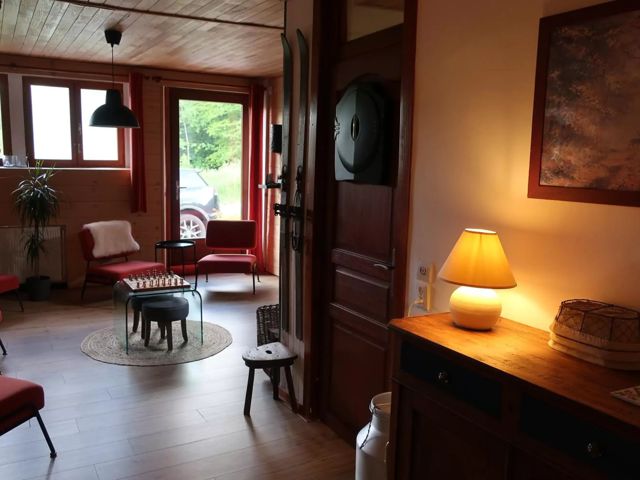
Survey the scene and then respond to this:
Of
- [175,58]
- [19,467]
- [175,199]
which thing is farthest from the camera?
[175,199]

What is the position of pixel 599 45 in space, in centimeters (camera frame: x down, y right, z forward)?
(-58, 84, 163)

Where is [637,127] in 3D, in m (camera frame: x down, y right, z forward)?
(-0.32, 0.91, 1.55)

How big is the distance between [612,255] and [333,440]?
191cm

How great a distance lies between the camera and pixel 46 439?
2.75 m

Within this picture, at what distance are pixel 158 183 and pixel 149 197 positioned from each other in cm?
20

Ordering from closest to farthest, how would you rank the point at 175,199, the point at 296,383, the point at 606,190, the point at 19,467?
the point at 606,190
the point at 19,467
the point at 296,383
the point at 175,199

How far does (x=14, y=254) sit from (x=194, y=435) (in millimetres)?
3956

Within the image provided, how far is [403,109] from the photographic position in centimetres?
241

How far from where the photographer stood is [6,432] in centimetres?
253

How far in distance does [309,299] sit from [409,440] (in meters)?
1.41

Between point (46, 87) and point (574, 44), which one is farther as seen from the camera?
point (46, 87)

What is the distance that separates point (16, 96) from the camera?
233 inches

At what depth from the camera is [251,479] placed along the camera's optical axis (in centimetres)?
262

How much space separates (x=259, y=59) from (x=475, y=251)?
447cm

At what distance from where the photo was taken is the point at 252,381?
3.27m

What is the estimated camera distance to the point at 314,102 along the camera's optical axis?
3.08m

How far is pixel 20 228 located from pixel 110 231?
3.05 ft

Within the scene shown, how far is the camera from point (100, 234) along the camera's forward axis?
5.86 meters

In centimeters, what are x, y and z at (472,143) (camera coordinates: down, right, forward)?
(-37, 59, 211)

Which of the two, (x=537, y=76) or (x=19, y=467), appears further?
(x=19, y=467)

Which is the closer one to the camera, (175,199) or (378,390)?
(378,390)

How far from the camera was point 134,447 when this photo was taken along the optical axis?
9.49 feet
